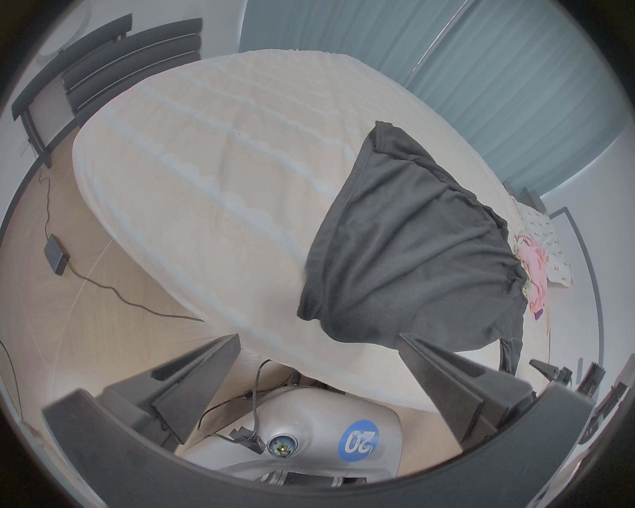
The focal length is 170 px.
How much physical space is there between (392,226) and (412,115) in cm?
55.6

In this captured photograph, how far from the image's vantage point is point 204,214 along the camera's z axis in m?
0.122

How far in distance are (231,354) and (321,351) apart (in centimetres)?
6.4

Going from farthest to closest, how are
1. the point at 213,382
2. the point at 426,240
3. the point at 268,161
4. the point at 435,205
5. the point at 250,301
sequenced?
the point at 435,205
the point at 426,240
the point at 268,161
the point at 250,301
the point at 213,382

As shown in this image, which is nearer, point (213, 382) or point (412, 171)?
point (213, 382)

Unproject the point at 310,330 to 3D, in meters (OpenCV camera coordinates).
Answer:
(-0.005, 0.057, 0.120)

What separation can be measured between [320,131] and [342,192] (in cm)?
11.4

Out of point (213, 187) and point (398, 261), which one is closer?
point (213, 187)

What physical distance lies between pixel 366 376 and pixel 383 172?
0.231 meters

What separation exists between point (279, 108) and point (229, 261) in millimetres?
240

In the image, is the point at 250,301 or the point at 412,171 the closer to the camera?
the point at 250,301

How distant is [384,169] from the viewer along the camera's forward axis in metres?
0.210

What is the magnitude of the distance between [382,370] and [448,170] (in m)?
0.463

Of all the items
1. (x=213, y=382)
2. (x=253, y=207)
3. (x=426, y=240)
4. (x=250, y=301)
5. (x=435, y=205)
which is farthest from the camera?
(x=435, y=205)

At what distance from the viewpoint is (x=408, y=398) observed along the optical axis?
127mm

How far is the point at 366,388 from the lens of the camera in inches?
4.68

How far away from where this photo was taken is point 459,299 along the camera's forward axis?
17.8cm

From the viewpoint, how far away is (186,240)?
114 mm

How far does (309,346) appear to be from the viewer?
0.117 meters

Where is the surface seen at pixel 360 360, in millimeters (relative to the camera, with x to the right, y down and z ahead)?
(35, 87, 123)

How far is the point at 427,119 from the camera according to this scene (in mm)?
508

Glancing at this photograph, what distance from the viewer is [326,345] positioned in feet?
0.393

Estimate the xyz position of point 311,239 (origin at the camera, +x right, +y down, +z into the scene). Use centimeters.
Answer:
(-0.5, -1.2, 14.5)
